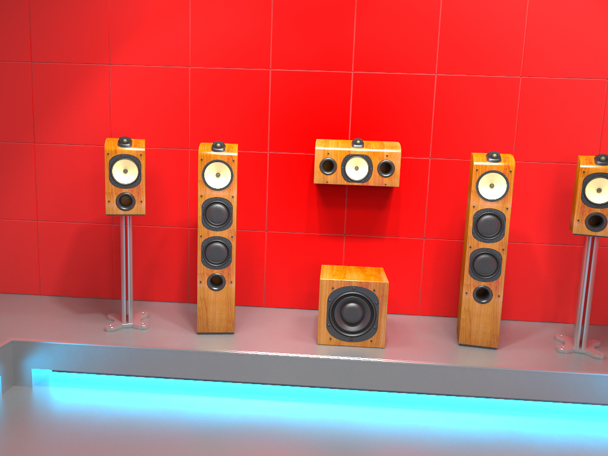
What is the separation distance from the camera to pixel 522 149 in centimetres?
319

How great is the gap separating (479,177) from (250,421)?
1667 mm

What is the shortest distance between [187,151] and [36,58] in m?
1.10

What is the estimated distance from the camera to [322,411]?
2.59m

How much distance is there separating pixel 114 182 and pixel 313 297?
1.41 m

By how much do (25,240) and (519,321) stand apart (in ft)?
10.6

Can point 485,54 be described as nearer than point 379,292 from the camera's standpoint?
No

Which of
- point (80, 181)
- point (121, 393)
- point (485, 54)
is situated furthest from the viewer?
point (80, 181)

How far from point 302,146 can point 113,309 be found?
155 centimetres

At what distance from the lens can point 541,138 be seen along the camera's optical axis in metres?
3.17

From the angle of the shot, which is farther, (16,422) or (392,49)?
(392,49)

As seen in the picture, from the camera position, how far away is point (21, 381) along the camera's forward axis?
2.74 metres

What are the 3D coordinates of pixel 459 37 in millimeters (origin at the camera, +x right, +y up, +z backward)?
(923, 1130, -3117)

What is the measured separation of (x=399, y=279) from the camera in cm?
335

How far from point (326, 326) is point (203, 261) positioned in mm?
743

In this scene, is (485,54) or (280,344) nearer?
(280,344)

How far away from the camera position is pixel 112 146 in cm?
277

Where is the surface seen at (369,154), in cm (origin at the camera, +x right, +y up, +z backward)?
(37, 42, -302)

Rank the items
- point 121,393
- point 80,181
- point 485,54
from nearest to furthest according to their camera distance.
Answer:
point 121,393
point 485,54
point 80,181

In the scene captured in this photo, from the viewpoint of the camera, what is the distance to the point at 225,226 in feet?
9.22

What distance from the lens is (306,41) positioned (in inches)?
125

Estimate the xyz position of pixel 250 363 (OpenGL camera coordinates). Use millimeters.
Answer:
(-268, -680, -2651)

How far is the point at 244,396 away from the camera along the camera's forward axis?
2725mm
